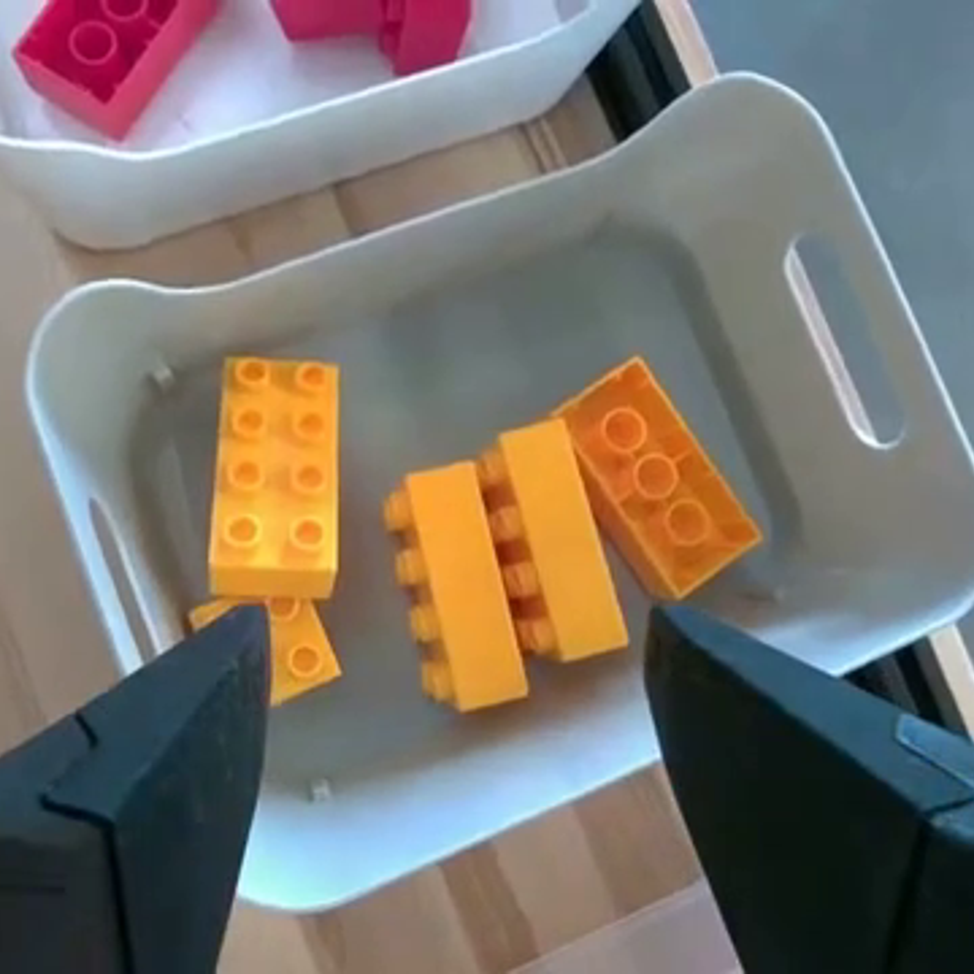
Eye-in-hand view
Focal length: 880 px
Would the gripper be moving toward the yellow-orange block at x=666, y=504 if it shifted to the right? (yes/no) yes
Does shifting the orange block at x=304, y=661 leftward increase its distance from the gripper? (yes/no) yes
Looking at this image, would you say the gripper sits to the right of the red block at x=101, y=50? (yes/no) yes
With the red block at x=101, y=50 as the fixed target, is the yellow-orange block at x=666, y=504 moved down or up in the image? up
In terms of the image's left and right, which way does the small yellow-orange plastic brick at x=436, y=518 go to reach the red block at x=101, y=50? left
If the gripper moves 0.3 metres forward, will its fingertips overshoot the yellow-orange block at x=666, y=504? (yes/no) yes
Does moving the gripper forward 0.2 metres result in the fingertips passing the orange block at x=304, y=661? (yes/no) yes
Taking the orange block at x=304, y=661 as the starting point, is the yellow-orange block at x=666, y=504 up or down in the frame? up
